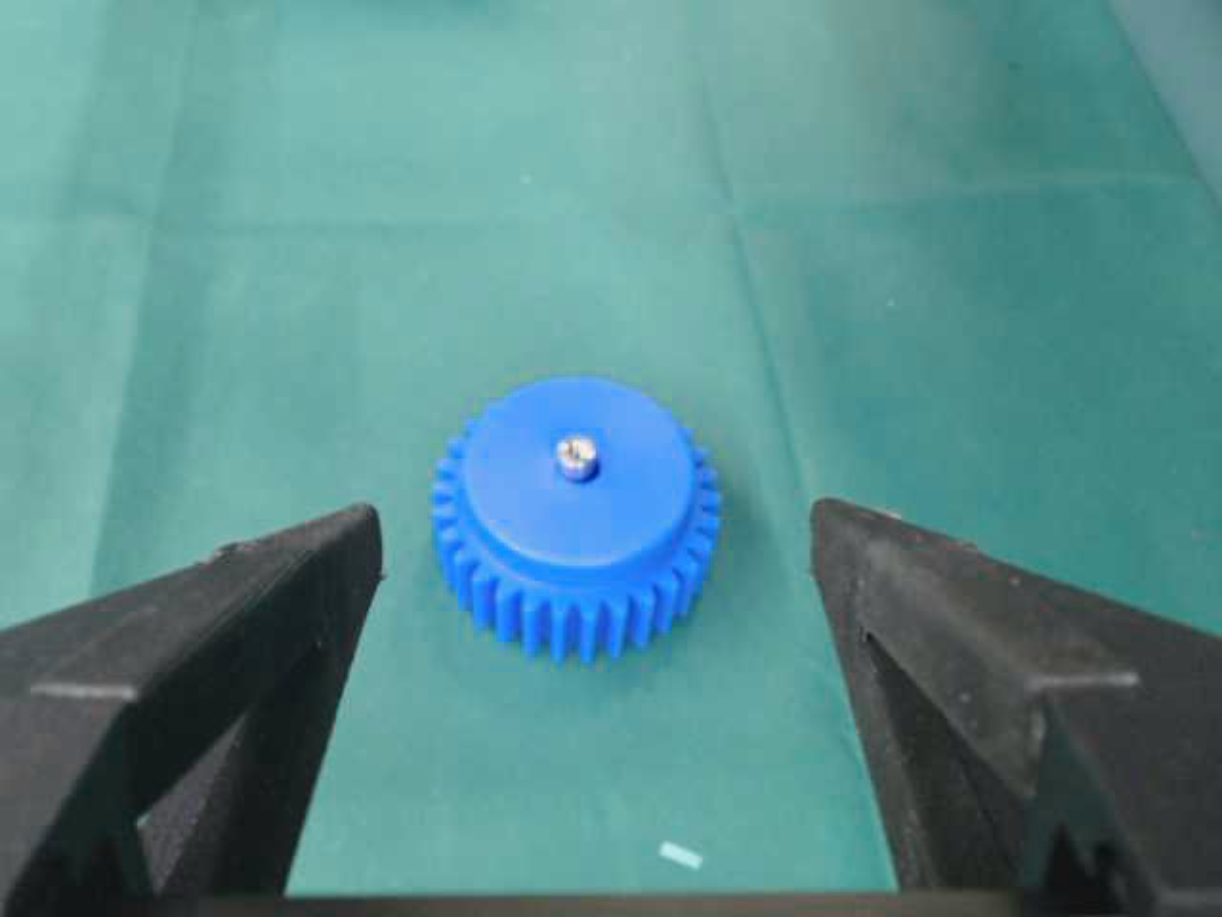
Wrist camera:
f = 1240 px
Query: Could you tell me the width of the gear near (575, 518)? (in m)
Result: Just about 0.091m.
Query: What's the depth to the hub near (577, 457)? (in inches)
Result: Around 15.2in.
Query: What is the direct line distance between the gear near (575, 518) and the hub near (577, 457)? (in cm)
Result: About 2.0cm, straight-line.
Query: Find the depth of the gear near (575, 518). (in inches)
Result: Depth: 14.9in.
